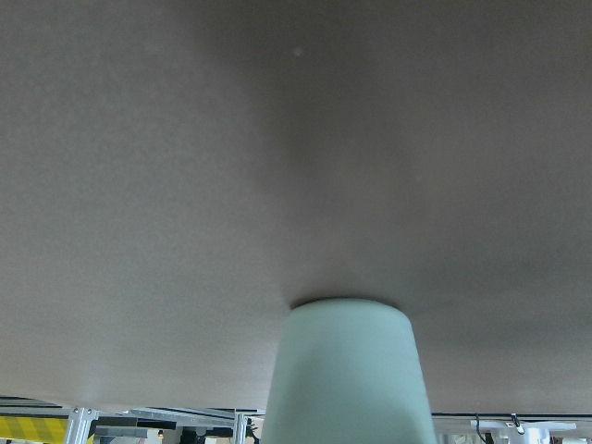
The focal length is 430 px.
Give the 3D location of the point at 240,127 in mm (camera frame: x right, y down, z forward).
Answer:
(-11, -20, 87)

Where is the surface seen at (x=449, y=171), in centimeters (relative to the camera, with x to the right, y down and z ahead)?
(3.5, -1.2, 9.8)

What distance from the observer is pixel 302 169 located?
99 millimetres

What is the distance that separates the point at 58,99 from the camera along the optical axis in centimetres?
8.2

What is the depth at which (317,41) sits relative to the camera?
0.223 ft

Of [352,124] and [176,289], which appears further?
[176,289]

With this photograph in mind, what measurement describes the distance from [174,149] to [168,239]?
0.157 feet

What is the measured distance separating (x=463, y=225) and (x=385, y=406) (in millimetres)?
67

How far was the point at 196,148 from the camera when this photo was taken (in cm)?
9.4

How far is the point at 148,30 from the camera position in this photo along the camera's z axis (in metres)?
0.068

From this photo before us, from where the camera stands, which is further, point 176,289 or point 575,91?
point 176,289

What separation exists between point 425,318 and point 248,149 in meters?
0.144

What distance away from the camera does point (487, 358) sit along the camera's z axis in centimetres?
28.0

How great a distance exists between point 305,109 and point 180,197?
0.154ft

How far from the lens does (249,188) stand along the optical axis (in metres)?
0.107

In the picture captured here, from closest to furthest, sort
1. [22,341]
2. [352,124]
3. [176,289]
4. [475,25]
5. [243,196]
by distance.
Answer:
[475,25]
[352,124]
[243,196]
[176,289]
[22,341]

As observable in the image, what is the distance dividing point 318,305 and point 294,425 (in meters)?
0.049

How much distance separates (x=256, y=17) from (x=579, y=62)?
0.052 meters

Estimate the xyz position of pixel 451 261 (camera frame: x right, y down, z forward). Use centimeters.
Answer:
(5.1, 1.2, 14.2)

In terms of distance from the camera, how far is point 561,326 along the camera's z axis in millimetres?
206

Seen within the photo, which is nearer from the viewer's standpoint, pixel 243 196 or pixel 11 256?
pixel 243 196

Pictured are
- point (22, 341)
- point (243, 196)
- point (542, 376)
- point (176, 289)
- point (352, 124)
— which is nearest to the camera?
point (352, 124)

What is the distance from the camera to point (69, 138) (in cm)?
9.3
